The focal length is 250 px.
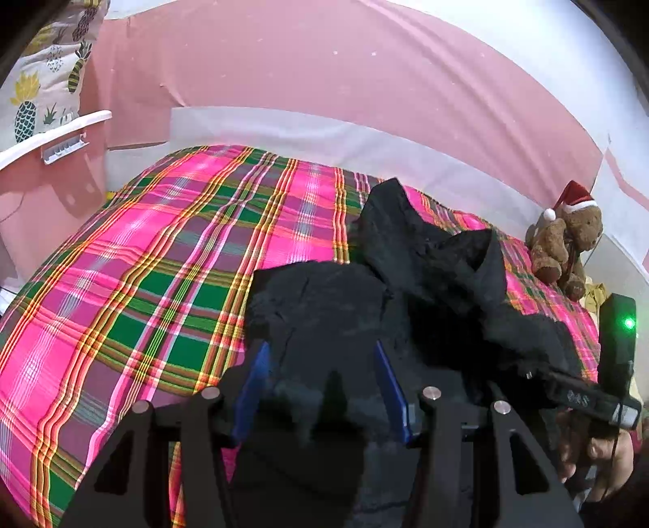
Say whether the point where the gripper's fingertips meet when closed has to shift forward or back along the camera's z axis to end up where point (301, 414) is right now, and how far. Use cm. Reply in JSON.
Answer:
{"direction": "forward", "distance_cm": 4.1}

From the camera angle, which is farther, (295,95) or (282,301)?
(295,95)

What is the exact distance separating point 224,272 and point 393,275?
0.219 metres

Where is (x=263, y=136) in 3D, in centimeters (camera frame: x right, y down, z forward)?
(-17.4, -43.1, 65.8)

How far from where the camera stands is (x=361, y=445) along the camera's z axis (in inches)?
6.43

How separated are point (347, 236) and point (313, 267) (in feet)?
0.725

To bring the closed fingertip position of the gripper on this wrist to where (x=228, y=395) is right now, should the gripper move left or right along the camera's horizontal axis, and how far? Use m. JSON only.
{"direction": "left", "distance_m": 0.031}

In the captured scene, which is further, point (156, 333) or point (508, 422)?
point (156, 333)

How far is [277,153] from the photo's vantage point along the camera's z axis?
0.693 metres

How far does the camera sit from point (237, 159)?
1.912 feet

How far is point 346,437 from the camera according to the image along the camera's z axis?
6.57 inches

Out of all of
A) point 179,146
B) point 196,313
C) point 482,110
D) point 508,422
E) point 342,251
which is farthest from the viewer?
point 179,146

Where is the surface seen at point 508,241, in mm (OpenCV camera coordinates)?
(668, -133, 698)

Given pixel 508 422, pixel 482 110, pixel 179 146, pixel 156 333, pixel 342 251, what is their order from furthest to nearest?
pixel 179 146 > pixel 482 110 > pixel 342 251 > pixel 156 333 > pixel 508 422

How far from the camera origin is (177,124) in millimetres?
614

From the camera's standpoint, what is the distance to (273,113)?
61.2 centimetres

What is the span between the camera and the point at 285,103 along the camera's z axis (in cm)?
59.3

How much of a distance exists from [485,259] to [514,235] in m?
0.690

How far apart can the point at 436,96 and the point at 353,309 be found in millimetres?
719

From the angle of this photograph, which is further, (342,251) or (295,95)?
(295,95)

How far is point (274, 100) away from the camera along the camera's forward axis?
0.586 m

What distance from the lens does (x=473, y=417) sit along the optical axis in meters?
0.063

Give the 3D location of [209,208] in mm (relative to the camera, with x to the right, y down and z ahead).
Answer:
(-196, -124, 398)

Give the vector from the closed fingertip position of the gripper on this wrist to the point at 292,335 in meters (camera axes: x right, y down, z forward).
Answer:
(-0.022, 0.010, 0.062)

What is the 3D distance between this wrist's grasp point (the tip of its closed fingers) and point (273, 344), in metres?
0.066

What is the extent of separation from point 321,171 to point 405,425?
671mm

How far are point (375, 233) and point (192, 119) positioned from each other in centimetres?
71.6
